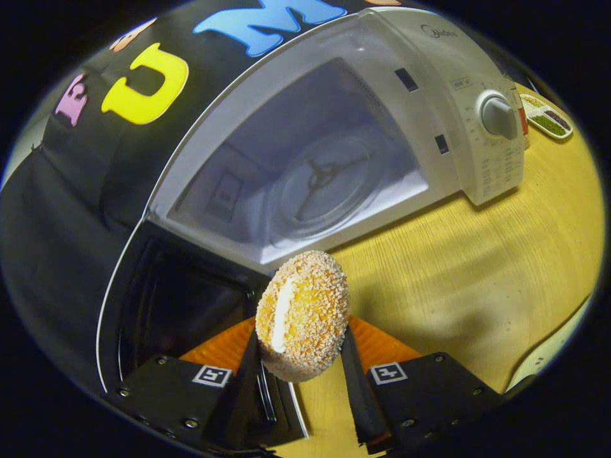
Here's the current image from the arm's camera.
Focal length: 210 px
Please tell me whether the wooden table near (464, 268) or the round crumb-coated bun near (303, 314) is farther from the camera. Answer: The wooden table.
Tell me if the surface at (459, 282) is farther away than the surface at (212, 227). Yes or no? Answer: No.
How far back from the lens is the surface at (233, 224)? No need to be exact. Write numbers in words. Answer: Three hundred twelve millimetres.
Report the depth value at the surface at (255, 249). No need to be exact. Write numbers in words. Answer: Three hundred ten millimetres.
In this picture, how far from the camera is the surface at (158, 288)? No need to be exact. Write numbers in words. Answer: One hundred eighty-one millimetres.
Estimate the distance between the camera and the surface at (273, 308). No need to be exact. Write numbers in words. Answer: One hundred thirteen millimetres.
